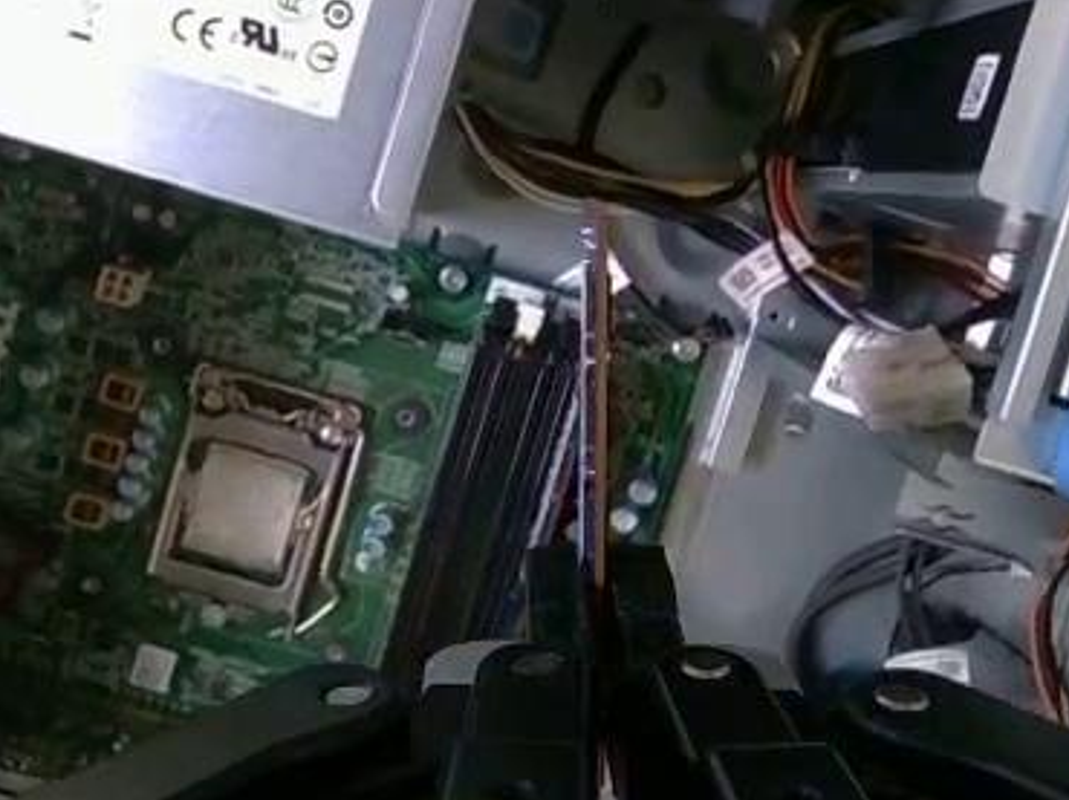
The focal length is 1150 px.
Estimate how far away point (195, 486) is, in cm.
33.3
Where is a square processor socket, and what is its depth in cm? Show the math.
Pixel: (267, 457)
Edges: (230, 603), (285, 384)
Span in pixels = √((285 − 230)² + (603 − 384)²) = 226 px
True span ≈ 6.7 cm
Distance from the camera = focal length × true span / span in pixels = 1150 × 6.7 / 226 = 34.1 cm
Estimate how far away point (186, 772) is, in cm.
9.2
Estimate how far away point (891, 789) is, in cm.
10.1
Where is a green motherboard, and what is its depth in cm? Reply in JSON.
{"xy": [36, 587], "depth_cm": 33.8}
